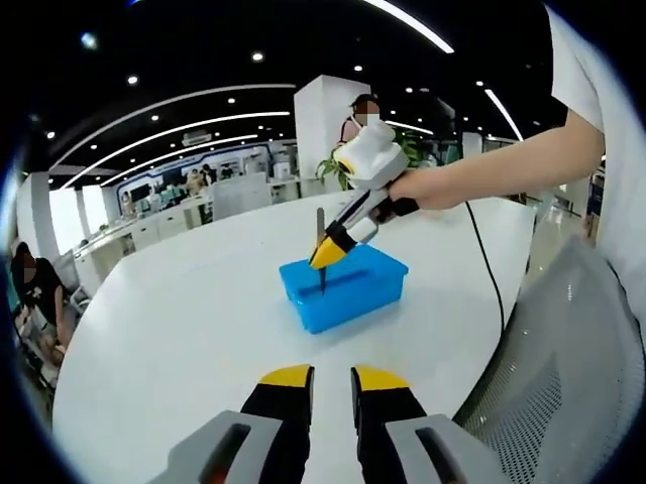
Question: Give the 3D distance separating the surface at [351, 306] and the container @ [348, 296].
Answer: 0.7 in

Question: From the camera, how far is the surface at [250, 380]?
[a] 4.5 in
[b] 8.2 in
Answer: [b]

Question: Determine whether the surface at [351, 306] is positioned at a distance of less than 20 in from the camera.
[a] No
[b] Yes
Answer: [b]

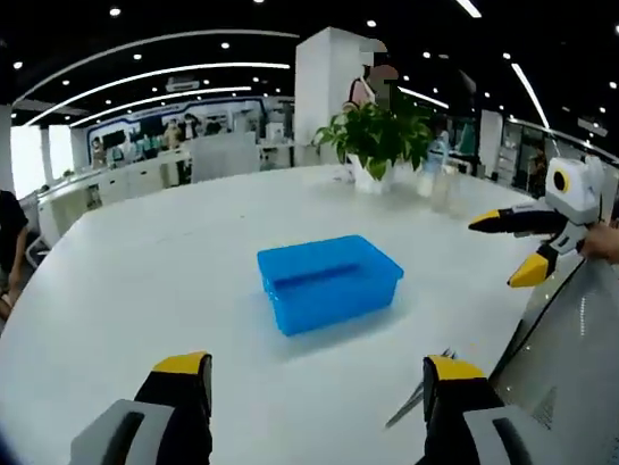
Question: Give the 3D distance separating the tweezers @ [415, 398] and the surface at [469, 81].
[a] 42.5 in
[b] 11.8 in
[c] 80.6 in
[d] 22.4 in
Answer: [c]

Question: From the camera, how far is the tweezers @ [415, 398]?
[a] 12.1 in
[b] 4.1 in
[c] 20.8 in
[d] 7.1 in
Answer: [d]

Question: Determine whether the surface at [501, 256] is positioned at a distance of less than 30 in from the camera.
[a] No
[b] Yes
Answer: [b]

